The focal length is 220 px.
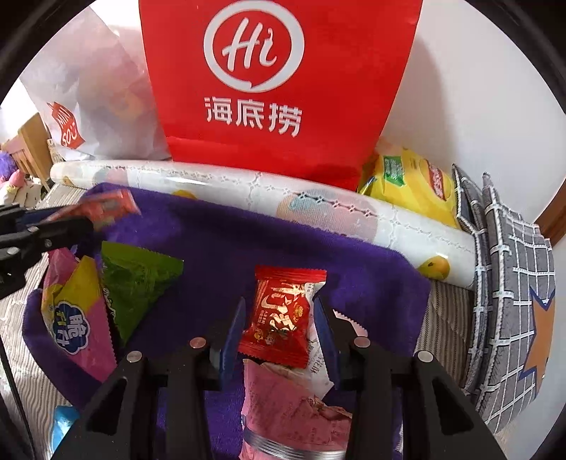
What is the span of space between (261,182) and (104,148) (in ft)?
0.728

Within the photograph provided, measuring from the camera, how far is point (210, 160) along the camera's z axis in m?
0.220

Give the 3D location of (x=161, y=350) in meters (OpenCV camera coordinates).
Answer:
(-0.091, 0.081, 0.136)

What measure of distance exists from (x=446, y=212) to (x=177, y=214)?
0.291 meters

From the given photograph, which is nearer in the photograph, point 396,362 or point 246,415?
point 396,362

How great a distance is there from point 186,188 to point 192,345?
145 millimetres

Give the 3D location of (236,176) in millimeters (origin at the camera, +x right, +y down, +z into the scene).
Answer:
(-37, -60, 177)

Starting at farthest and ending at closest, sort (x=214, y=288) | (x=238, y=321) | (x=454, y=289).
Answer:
(x=454, y=289)
(x=214, y=288)
(x=238, y=321)

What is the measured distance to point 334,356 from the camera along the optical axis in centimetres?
7.1

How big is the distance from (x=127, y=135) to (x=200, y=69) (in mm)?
139

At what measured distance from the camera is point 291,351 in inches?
5.01

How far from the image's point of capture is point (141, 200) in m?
0.183

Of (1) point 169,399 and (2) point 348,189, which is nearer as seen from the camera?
(1) point 169,399

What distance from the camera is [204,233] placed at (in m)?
0.186

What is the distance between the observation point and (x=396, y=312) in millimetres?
143

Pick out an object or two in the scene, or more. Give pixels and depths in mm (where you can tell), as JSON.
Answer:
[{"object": "purple towel", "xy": [230, 241], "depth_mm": 184}, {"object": "pink packet", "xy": [106, 207], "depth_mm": 114}, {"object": "yellow bag", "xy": [410, 184], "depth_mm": 198}, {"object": "green triangular packet", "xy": [138, 280], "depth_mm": 128}, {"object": "small red candy packet", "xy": [279, 318], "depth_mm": 135}, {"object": "pink-yellow packet", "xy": [74, 311]}]

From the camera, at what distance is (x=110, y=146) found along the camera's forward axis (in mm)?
192

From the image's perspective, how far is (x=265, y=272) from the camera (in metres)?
0.162
